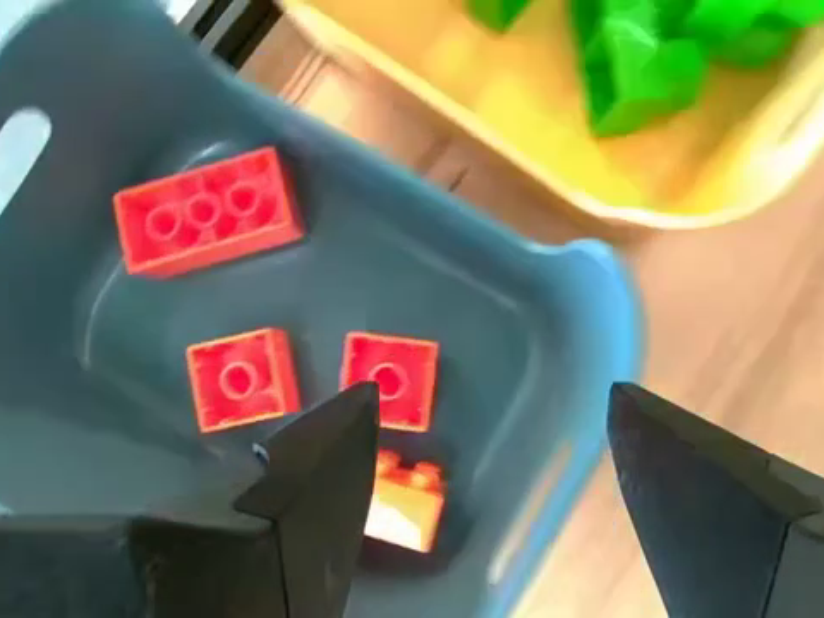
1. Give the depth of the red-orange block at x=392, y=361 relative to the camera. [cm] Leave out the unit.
20.4
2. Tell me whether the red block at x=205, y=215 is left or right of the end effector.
left
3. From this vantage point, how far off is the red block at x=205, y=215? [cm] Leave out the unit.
21.7
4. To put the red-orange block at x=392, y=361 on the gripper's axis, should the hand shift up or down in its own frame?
down
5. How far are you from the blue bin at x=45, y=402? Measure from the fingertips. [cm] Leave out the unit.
18.3
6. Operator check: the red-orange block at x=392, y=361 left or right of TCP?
left
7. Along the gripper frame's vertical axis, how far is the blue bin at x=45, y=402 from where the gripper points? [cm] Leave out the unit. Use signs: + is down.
4.3
